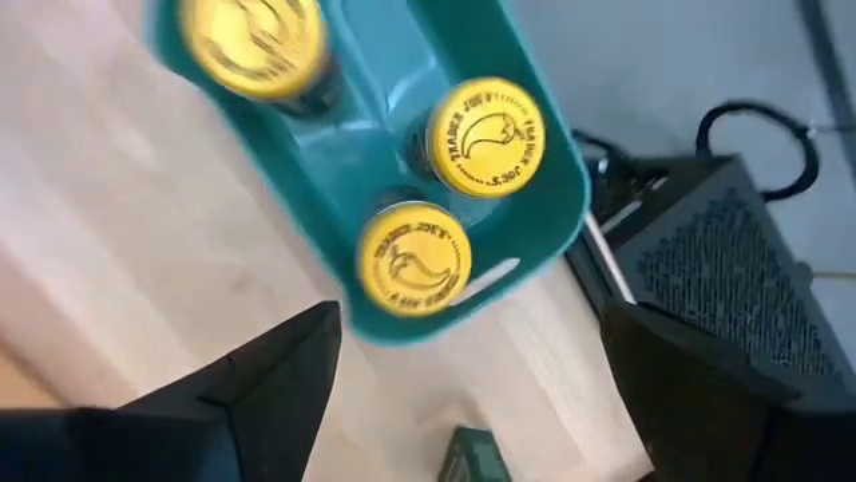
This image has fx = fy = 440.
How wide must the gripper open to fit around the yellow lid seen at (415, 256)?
2 inches
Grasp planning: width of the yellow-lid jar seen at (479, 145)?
2 inches
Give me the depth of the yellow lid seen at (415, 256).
7 inches
